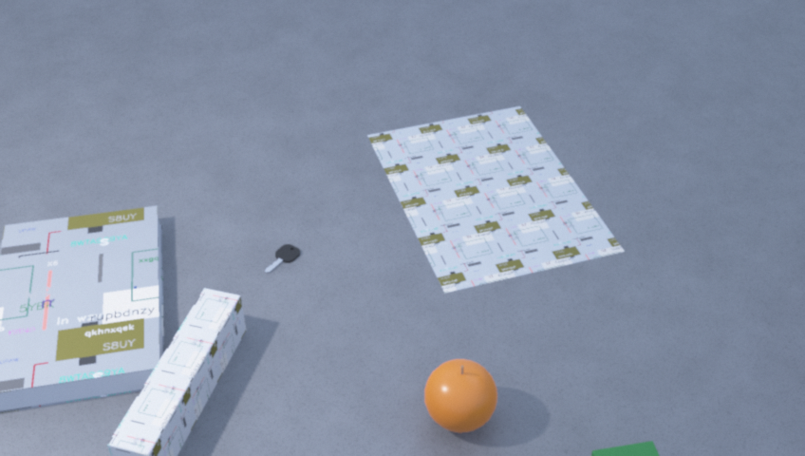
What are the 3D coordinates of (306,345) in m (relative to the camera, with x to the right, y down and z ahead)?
(-0.096, 0.117, 0.968)

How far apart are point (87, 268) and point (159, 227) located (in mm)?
111

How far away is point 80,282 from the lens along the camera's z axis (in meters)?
0.995

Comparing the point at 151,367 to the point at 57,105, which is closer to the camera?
the point at 151,367

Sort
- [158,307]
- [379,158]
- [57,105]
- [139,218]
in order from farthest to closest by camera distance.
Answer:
[57,105] → [379,158] → [139,218] → [158,307]

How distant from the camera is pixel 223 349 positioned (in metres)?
0.932

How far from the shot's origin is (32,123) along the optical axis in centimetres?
126.0

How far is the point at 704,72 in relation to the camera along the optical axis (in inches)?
52.76

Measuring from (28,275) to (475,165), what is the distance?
0.524 meters

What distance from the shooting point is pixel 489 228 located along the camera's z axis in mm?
1098

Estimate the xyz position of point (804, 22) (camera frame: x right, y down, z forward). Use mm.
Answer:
(598, -306, 1442)

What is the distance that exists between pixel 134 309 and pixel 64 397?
0.108 metres

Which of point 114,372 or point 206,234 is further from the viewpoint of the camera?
point 206,234

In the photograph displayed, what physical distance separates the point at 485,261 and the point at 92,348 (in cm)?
41.6

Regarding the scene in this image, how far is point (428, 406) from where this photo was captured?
868 mm

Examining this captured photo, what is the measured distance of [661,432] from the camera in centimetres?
88.5

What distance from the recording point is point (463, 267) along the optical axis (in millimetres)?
1051
